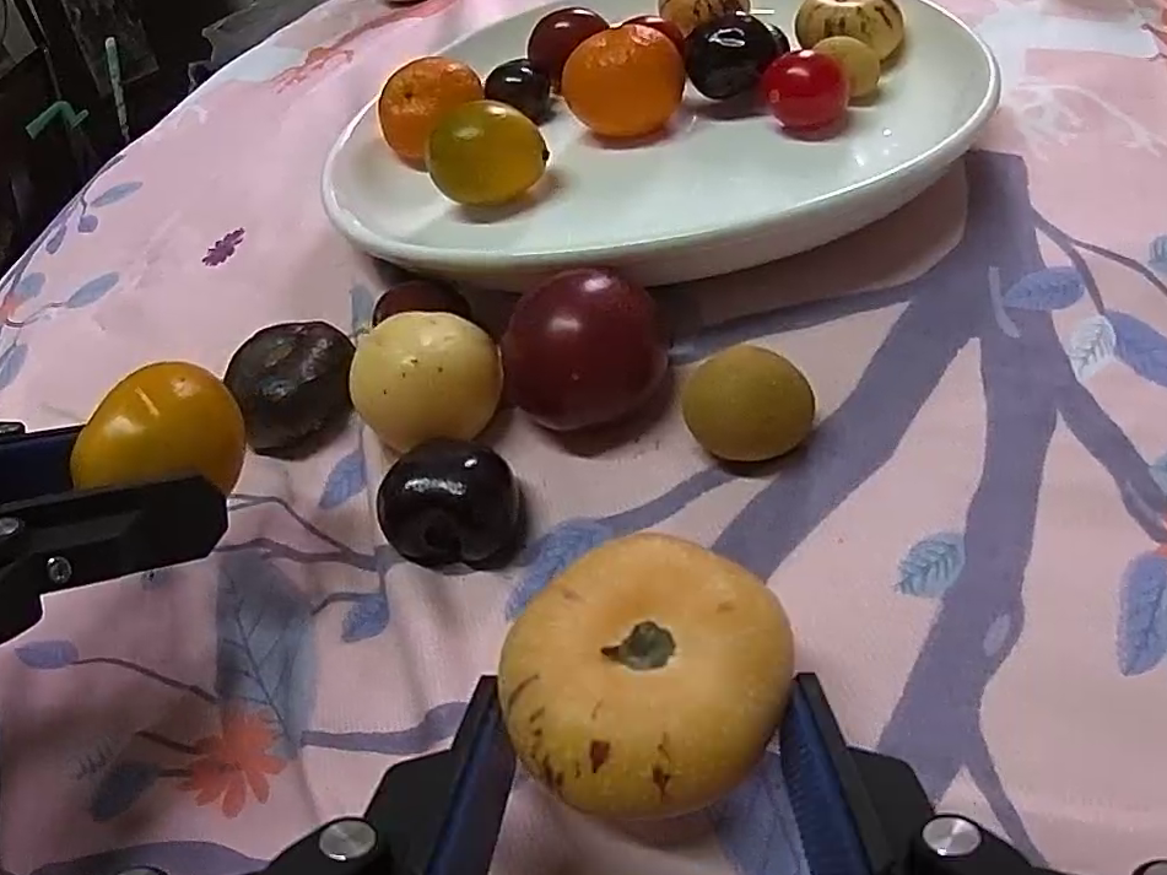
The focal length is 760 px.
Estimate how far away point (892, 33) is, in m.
0.25
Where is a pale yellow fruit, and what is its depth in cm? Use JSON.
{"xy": [427, 370], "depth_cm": 16.6}
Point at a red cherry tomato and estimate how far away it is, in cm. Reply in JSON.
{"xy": [801, 87], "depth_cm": 22.9}
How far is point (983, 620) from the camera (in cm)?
13.9
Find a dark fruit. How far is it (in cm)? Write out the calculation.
Pixel: (448, 503)
Edge pixels: (448, 439), (448, 565)
Size in the image = 565 - 439 = 126 px
Physical size ≈ 2.8 cm
Distance = focal length · physical size / size in the image = 760 · 2.8 / 126 = 16.9 cm
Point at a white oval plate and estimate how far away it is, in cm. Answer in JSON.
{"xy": [720, 193], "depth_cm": 23.1}
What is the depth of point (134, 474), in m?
0.13
